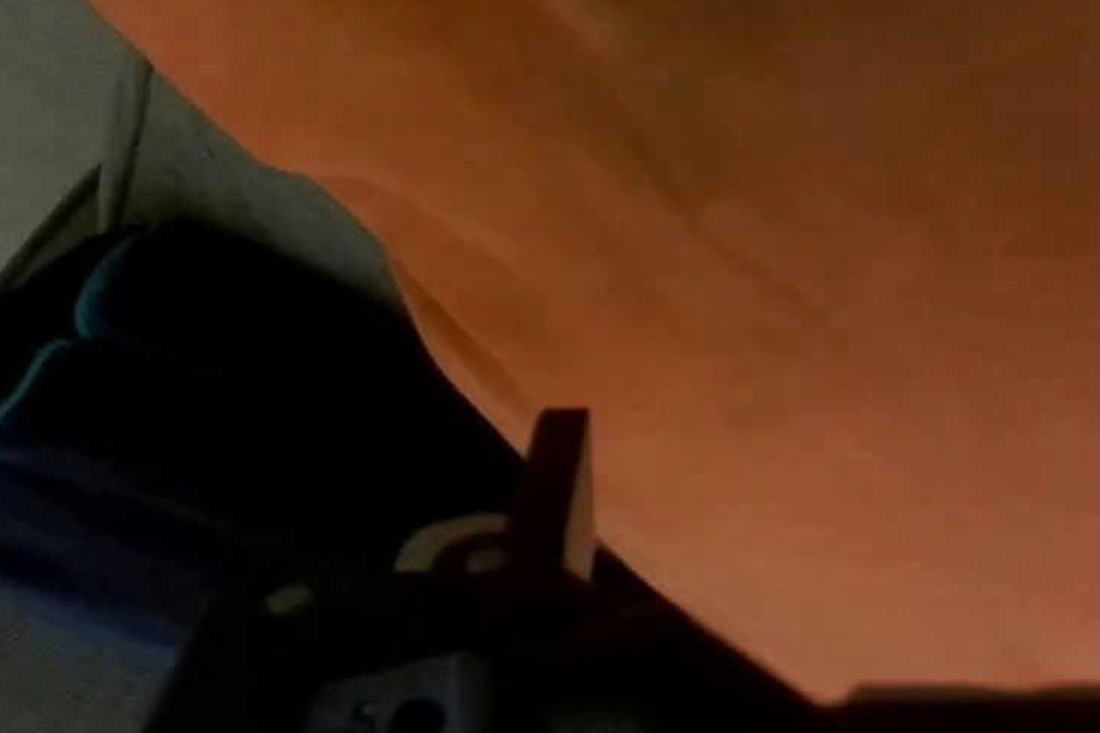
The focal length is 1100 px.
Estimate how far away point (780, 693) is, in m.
0.088
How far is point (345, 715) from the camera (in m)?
0.105
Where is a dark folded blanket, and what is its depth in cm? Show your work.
Pixel: (167, 461)
Opposite edges: (143, 657), (296, 258)
Apparent span = sqrt((296 - 143)^2 + (657 - 258)^2) = 427 px
True span ≈ 17.0 cm
Depth = focal length * true span / apparent span = 1100 * 17.0 / 427 = 43.8 cm
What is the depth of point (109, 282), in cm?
43.7
